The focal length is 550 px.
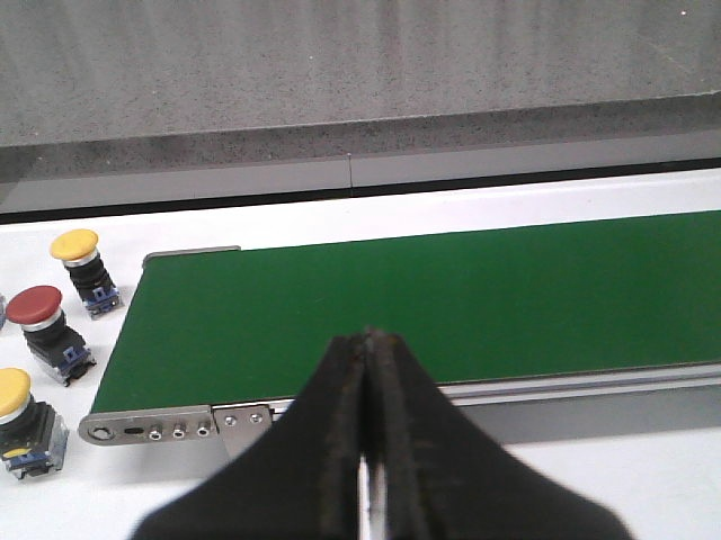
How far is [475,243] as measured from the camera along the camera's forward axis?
442mm

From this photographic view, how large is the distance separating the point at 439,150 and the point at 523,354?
299 millimetres

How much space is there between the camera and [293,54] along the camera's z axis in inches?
28.48

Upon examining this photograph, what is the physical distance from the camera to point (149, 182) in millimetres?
608

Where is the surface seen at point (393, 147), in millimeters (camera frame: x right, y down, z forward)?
(34, -104, 590)

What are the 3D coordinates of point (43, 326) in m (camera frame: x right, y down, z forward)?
(-0.232, 0.060, 0.406)

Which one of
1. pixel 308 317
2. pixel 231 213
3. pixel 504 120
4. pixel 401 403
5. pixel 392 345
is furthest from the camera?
pixel 231 213

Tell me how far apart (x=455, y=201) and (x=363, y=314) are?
263 mm

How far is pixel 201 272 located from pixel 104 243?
0.696ft

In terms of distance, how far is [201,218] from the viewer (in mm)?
611

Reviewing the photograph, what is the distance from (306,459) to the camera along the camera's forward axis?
2.79 inches

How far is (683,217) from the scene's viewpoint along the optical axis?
44.8 cm

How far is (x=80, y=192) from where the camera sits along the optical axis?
2.008ft

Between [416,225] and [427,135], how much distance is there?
0.096m

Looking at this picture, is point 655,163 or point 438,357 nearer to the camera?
point 438,357

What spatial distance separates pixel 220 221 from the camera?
60.5 cm

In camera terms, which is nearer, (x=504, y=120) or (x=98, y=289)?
(x=98, y=289)

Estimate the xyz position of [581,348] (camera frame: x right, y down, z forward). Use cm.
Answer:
(14.0, 6.6, 35.3)

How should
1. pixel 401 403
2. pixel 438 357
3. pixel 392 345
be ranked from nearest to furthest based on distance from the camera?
pixel 401 403 < pixel 392 345 < pixel 438 357

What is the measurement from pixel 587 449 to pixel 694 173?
40.0 cm

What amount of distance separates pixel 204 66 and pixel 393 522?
2.343 ft

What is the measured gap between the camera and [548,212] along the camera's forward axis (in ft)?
1.919

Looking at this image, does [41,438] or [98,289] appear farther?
[98,289]
